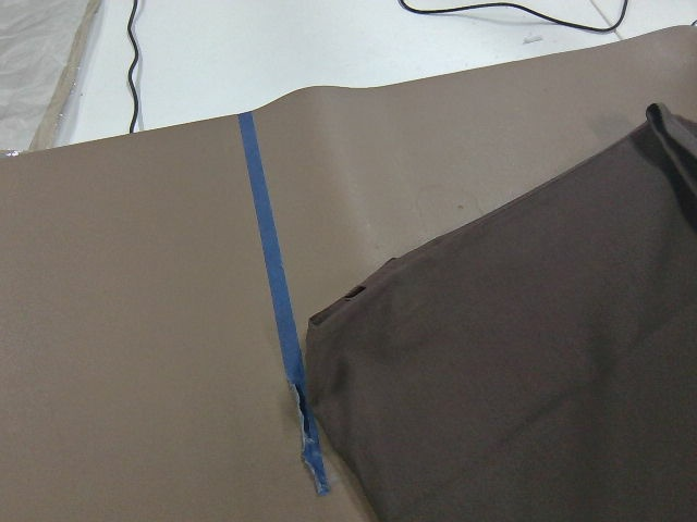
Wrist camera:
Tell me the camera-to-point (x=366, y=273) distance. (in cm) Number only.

29.8

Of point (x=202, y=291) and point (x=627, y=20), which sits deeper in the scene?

point (x=627, y=20)

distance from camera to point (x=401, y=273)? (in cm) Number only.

29.7

